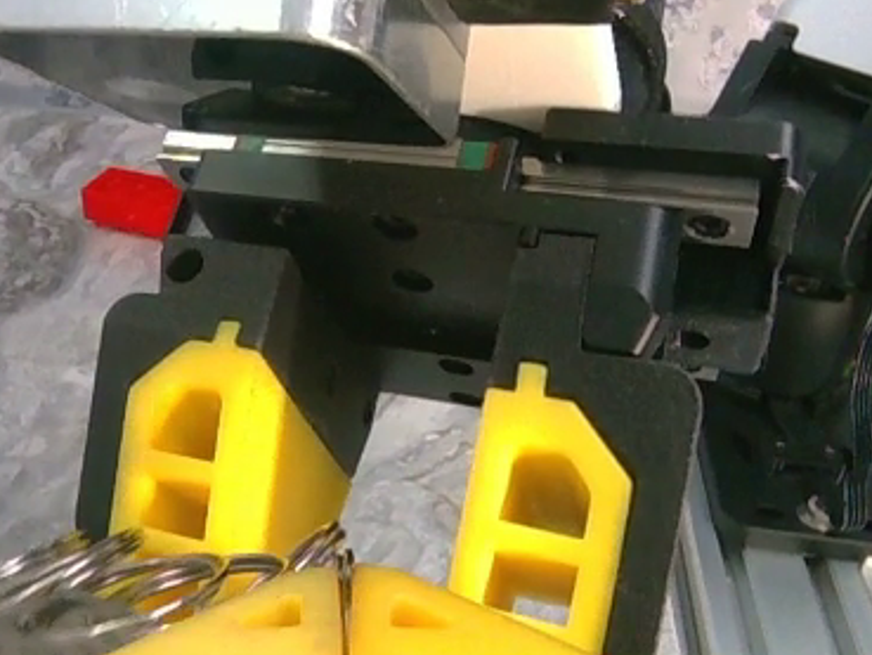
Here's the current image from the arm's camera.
Relative to the red block @ column 128, row 202, is a leftward gripper move in the camera view a move toward or away from it?

toward

Seen from the wrist camera, should the robot steer its gripper left or right to approach the red block @ column 128, row 202?

left

